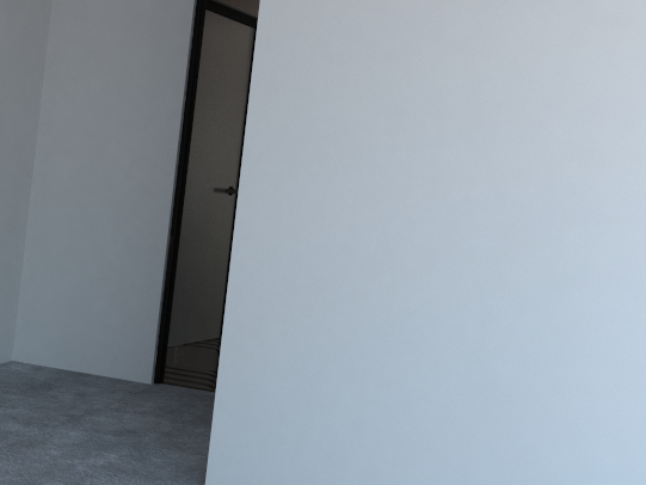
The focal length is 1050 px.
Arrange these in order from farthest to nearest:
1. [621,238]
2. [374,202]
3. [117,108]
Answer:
[117,108]
[374,202]
[621,238]

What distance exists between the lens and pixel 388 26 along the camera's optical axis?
3321 mm

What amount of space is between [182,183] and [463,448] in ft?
7.99

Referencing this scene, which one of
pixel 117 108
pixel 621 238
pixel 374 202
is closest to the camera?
pixel 621 238

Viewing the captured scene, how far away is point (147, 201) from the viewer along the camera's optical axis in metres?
5.20

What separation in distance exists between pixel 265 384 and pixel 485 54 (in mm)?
1286

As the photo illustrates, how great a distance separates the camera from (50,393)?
15.7ft

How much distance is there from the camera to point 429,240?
10.8 feet

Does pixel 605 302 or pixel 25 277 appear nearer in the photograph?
pixel 605 302

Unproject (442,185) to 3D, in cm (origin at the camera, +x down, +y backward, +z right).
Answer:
(-18, -326, 37)

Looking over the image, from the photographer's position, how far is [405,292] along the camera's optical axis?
3.31 metres

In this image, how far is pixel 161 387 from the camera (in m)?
5.18

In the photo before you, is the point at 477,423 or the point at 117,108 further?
the point at 117,108

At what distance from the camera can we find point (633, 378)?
305cm

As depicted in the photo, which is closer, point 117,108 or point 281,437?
point 281,437

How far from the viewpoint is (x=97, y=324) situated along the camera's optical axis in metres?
5.29

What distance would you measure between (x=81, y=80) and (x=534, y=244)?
2932 mm

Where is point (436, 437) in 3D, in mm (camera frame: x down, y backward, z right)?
(602, -3277, 350)

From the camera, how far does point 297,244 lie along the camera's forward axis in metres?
3.45

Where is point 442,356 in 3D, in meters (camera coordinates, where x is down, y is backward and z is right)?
(0.35, -3.27, 0.37)

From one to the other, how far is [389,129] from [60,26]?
261 centimetres

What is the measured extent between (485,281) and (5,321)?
2956 millimetres

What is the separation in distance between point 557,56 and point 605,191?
1.41 ft
